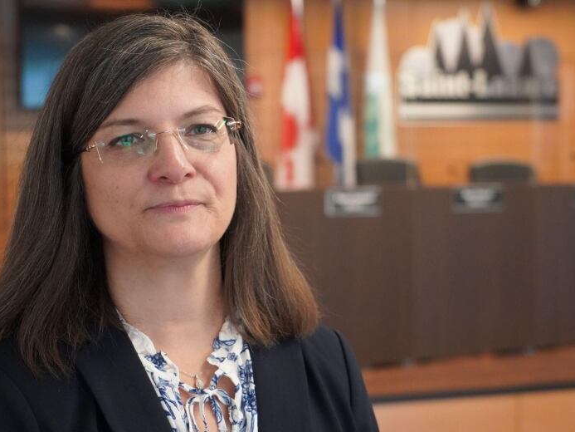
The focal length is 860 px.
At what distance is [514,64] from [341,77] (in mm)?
2025

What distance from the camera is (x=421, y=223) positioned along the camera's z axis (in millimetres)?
4775

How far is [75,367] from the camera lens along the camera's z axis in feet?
3.97

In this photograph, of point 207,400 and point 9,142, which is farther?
point 9,142

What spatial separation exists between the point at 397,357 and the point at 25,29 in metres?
3.69

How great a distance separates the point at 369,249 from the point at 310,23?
3.08m

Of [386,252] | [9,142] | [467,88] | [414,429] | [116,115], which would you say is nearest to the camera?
[116,115]

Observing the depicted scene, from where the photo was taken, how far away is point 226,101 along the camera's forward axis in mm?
1315

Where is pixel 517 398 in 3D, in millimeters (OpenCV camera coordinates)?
(1098, 870, 4106)

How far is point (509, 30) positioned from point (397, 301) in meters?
3.88

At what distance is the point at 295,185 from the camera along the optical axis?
21.4 ft

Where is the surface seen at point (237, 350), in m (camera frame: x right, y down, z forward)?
(-0.08, 0.21, 1.34)

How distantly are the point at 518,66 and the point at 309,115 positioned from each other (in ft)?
7.26

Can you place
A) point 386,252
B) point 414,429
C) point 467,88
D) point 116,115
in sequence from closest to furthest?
point 116,115 < point 414,429 < point 386,252 < point 467,88

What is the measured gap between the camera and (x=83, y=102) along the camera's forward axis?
123 cm

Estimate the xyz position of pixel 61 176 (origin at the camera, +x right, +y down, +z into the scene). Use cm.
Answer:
(-33, -6, 126)

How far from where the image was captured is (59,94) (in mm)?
1240

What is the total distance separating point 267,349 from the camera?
1.36m

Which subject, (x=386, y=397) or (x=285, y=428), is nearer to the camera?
(x=285, y=428)

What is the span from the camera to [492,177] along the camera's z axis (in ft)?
20.6

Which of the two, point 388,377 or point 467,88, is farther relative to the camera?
point 467,88

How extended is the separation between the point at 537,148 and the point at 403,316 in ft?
11.2

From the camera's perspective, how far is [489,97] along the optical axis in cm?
761
